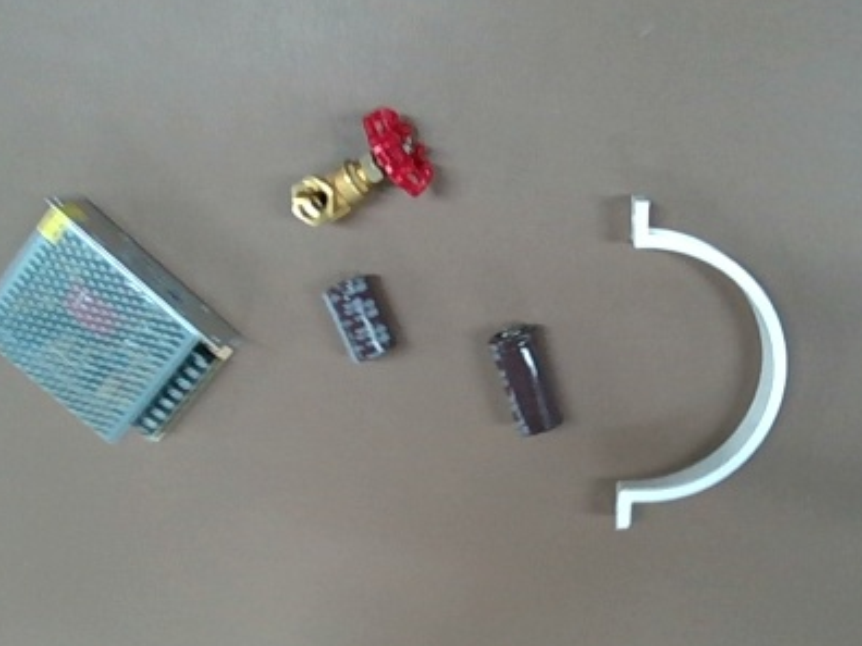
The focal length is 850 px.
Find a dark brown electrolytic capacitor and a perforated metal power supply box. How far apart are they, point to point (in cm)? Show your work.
Dark brown electrolytic capacitor: at (512, 346), depth ≈ 49.5 cm
Perforated metal power supply box: at (85, 314), depth ≈ 50.5 cm
Difference across the image ≈ 25.6 cm
Depth difference = 50.5 - 49.5 = 1.0 cm
Straight-line distance = sqrt(difference across the image^2 + depth difference^2) = sqrt(25.6^2 + 1.0^2) = 25.6 cm
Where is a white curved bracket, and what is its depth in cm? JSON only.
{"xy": [699, 477], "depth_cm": 50.7}
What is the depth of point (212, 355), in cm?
52.6
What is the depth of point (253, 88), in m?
0.49
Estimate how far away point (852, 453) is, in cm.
51.6
